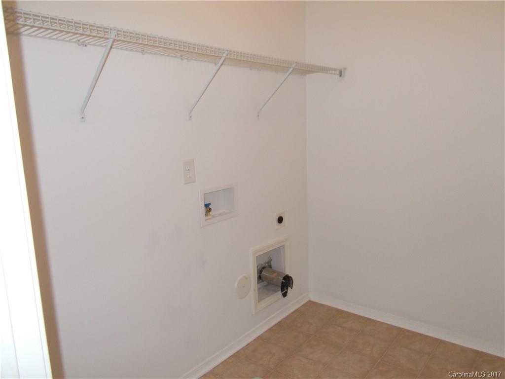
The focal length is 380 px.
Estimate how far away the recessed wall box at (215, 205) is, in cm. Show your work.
Edge pixels: (234, 185), (202, 226)
Actual size: about 29.8 cm
Apparent size = sqrt((234 - 202)^2 + (226 - 185)^2) = 52 px
Depth = focal length * actual size / apparent size = 380 * 29.8 / 52 = 217.8 cm
